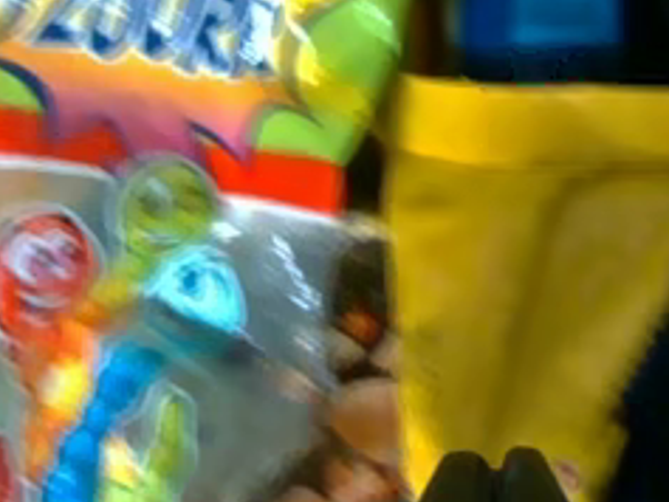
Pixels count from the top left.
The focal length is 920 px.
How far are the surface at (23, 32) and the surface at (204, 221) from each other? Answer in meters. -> 0.040
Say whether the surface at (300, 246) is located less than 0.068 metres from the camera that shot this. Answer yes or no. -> No.
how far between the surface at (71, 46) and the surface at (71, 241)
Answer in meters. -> 0.031
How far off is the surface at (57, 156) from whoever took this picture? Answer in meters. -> 0.146
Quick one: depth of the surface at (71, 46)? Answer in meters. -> 0.148
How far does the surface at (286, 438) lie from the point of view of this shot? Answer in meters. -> 0.144
